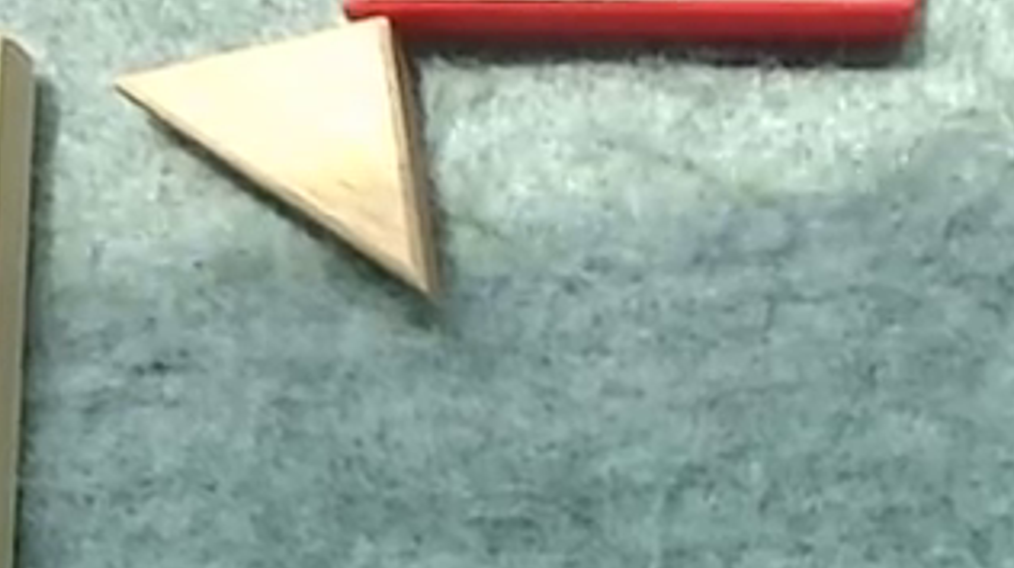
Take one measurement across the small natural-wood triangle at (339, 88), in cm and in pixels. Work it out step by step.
Real size ~ 2.4 cm
Endpoints: (272, 193), (383, 21)
Size in pixels = sqrt((383 - 272)**2 + (193 - 21)**2) = 205 px
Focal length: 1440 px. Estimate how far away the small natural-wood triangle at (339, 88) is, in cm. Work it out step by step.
Distance = focal length * real size / size in pixels = 1440 * 2.4 / 205 = 16.9 cm
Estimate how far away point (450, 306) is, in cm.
17.5
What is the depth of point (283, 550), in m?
0.172
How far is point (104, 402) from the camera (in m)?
0.177
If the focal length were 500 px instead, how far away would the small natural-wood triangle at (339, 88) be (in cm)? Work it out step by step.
Distance = focal length * real size / size in pixels = 500 * 2.4 / 205 = 5.9 cm
